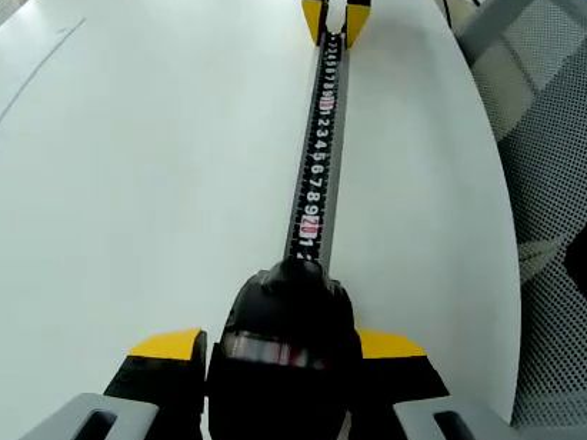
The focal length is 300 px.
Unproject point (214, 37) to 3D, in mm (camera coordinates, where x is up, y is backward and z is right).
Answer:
(201, -283, -87)

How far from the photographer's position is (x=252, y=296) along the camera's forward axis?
0.090m

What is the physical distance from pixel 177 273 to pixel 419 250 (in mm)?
154

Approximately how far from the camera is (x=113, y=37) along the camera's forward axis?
30.1cm

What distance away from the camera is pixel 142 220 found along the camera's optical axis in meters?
0.193

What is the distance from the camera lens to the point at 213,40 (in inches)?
11.05

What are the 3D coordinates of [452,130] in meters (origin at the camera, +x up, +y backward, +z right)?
(0.074, -0.226, 0.137)

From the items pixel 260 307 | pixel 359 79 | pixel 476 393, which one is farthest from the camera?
pixel 359 79

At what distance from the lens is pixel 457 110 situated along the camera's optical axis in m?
0.236

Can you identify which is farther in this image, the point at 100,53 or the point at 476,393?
the point at 100,53

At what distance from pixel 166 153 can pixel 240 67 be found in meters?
0.113

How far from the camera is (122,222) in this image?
0.192m

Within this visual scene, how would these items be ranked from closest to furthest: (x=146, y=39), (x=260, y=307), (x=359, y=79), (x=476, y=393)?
(x=260, y=307) < (x=476, y=393) < (x=359, y=79) < (x=146, y=39)

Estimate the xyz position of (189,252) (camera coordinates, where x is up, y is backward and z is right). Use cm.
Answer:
(-2.1, -18.4, -6.6)

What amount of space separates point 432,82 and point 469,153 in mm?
88

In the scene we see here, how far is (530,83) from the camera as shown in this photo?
0.219 metres

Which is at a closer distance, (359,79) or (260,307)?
(260,307)

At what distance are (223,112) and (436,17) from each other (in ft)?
1.070

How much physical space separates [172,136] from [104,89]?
12.8cm

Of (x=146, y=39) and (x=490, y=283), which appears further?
(x=146, y=39)

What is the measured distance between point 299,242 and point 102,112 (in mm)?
232

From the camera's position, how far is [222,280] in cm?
17.7

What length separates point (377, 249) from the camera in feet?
0.606
